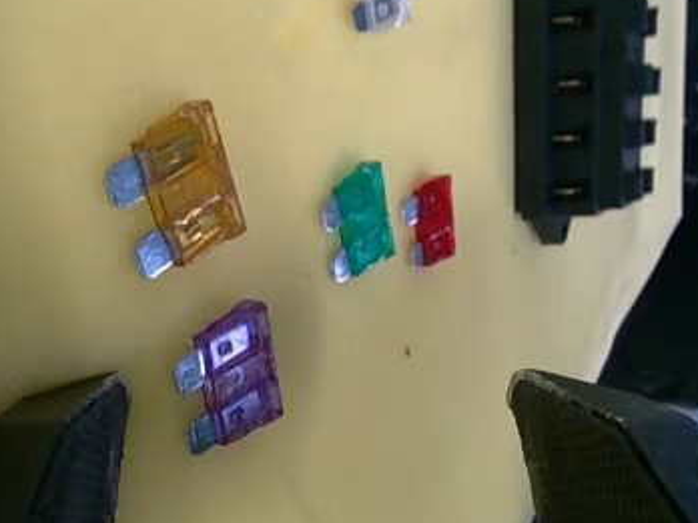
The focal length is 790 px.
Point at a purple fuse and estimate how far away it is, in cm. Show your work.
Location: (237, 371)
Edges: (218, 319), (238, 438)
Span in the image = √((238 − 218)² + (438 − 319)²) = 121 px
Actual span ≈ 1.7 cm
Depth = focal length × actual span ÷ span in the image = 790 × 1.7 ÷ 121 = 11.1 cm
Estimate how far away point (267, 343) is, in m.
0.114
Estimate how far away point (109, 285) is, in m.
0.094
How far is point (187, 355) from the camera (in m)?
0.105
